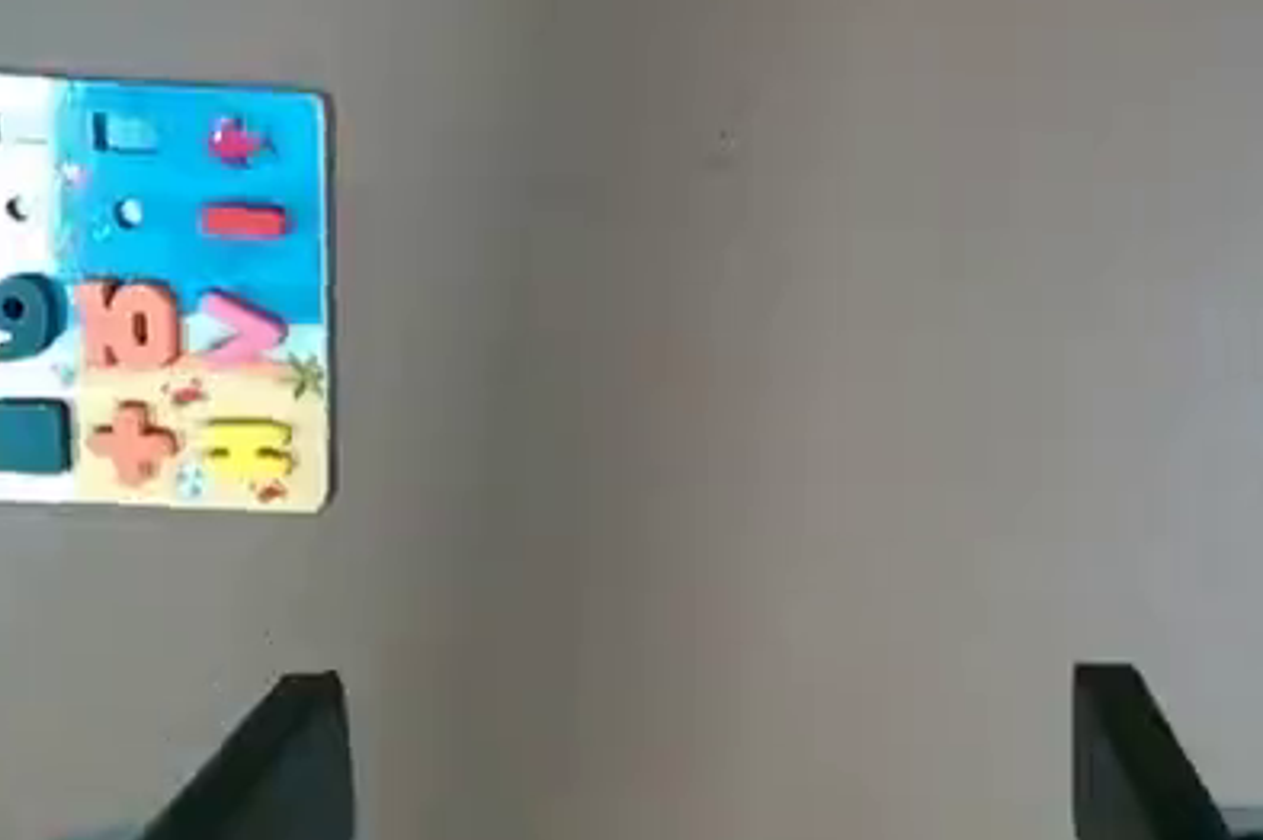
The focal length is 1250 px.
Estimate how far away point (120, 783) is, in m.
0.56
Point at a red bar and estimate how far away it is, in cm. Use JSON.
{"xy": [225, 219], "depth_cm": 50.9}
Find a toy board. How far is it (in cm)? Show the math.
Location: (49, 290)
Edges: (35, 502), (52, 79)
Apparent span = sqrt((52 - 35)^2 + (502 - 79)^2) = 423 px
Actual span ≈ 18.2 cm
Distance = focal length * actual span / apparent span = 1250 * 18.2 / 423 = 53.8 cm
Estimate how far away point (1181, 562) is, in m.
0.53
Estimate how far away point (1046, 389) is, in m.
0.52
